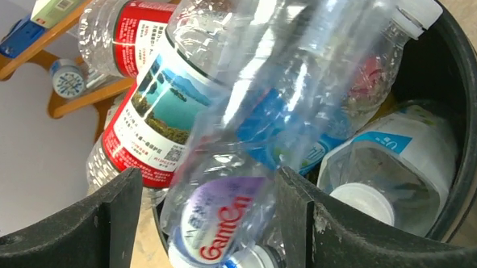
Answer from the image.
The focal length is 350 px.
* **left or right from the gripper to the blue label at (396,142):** right
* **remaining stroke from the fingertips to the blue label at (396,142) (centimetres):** 3
